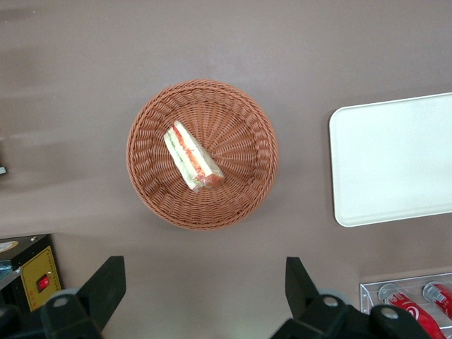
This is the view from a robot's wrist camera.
Quick one: left or right to back the gripper off from the round reddish-brown wicker basket at [246, 121]? Answer: Left.
If the fingertips moved straight toward the sandwich at [191, 158] and could travel 70 centimetres, would they fall short of it? Answer: No.
